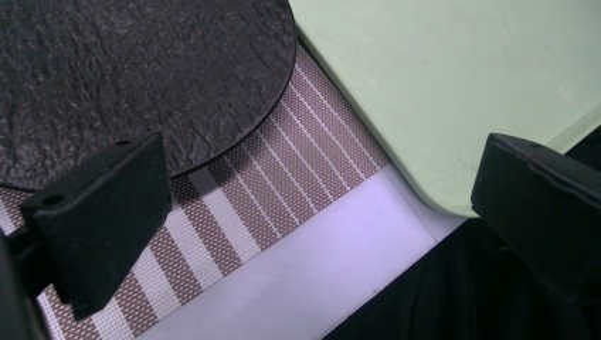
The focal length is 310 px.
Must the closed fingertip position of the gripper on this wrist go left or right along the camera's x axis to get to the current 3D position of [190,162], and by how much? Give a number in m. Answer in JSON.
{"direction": "left", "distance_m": 0.058}

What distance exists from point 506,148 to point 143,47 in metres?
0.195

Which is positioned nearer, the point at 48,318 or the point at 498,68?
the point at 48,318

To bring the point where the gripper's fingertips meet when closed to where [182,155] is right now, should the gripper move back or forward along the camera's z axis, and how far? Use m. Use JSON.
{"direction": "forward", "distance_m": 0.044}

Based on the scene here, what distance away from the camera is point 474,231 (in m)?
0.197

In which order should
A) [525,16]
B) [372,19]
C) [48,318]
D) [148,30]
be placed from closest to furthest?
[48,318]
[148,30]
[372,19]
[525,16]

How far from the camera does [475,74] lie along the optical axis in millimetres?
236

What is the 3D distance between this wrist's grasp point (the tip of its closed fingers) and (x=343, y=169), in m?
0.082

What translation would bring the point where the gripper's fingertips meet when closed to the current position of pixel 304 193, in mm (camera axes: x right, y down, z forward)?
(-3, 18, 68)

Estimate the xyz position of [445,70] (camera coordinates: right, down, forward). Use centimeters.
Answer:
(11.0, -7.6, 23.2)

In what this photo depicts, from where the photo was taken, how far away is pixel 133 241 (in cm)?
7.2

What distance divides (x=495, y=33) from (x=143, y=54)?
0.901 feet

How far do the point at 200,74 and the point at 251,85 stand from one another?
3.2 centimetres

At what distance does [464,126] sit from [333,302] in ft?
0.491

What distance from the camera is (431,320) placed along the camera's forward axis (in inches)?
6.72

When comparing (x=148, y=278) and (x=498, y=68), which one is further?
(x=498, y=68)

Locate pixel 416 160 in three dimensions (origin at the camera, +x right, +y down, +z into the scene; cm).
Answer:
(7.3, -0.6, 19.5)

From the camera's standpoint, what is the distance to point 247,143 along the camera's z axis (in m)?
0.181

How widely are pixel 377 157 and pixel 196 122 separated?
0.110 m

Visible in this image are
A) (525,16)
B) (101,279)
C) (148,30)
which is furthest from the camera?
(525,16)

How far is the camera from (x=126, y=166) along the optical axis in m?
0.068

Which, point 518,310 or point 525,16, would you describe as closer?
point 518,310

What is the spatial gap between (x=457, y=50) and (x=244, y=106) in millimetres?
182

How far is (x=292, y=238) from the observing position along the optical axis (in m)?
0.165

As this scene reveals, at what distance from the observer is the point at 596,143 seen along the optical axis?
23.4 centimetres

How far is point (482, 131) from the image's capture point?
216 mm

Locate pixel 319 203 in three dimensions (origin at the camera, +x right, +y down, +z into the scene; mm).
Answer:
(11, 19, 175)
